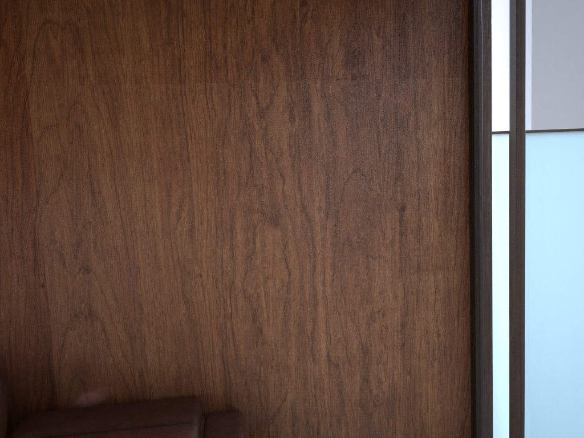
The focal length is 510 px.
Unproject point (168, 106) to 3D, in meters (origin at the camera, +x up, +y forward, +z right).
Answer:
(0.43, 1.89, -0.49)

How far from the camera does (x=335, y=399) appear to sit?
82.2 inches

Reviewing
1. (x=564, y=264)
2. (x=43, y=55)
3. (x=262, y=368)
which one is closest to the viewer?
(x=564, y=264)

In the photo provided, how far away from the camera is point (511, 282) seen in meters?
1.82

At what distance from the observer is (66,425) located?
1.78 meters

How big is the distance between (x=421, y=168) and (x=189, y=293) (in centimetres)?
105

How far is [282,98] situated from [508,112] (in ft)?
2.70

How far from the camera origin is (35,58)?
71.2 inches

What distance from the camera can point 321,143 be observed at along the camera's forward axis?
1977mm

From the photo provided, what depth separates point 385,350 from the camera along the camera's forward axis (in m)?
2.10

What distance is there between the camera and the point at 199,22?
6.14 ft

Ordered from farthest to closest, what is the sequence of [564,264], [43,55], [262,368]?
1. [262,368]
2. [43,55]
3. [564,264]

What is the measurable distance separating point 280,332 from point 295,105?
0.90 m

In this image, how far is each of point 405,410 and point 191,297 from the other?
1014 millimetres

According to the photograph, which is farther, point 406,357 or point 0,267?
point 406,357

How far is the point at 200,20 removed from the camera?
187cm

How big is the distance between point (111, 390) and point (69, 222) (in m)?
0.67

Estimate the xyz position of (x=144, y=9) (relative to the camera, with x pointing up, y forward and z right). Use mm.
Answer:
(772, 1841, -569)

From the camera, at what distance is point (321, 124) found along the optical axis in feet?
6.46

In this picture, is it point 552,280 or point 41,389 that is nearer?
point 552,280

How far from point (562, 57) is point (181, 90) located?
1278 mm

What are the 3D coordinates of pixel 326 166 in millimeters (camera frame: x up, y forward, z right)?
(219, 1987, 103)
